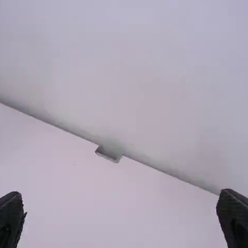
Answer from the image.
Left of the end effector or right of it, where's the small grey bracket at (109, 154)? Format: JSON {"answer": "left"}
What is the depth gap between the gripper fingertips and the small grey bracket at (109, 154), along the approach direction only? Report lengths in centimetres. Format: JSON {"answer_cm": 36.7}
